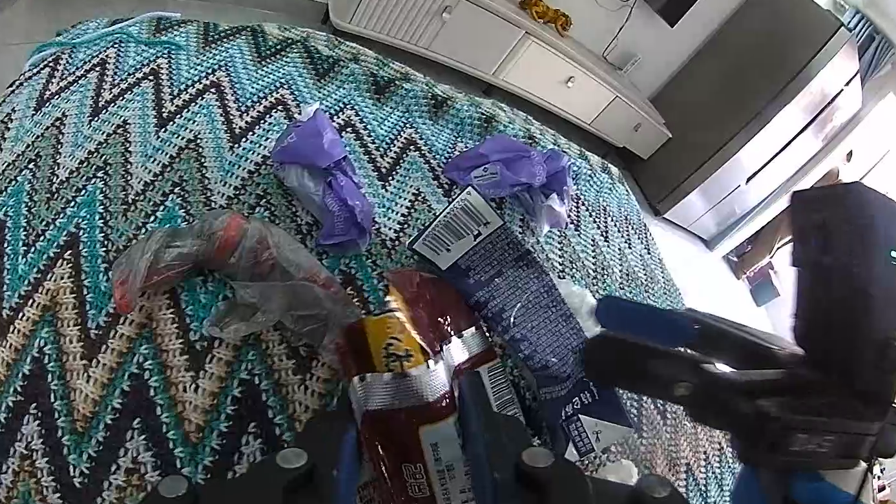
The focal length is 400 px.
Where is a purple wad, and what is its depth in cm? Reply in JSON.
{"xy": [326, 185], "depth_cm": 17.0}
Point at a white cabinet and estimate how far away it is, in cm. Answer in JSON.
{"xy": [484, 33], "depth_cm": 114.2}
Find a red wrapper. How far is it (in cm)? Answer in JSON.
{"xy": [413, 414], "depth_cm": 10.1}
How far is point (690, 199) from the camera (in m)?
1.72
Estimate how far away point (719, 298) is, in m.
1.90
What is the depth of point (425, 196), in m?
0.23
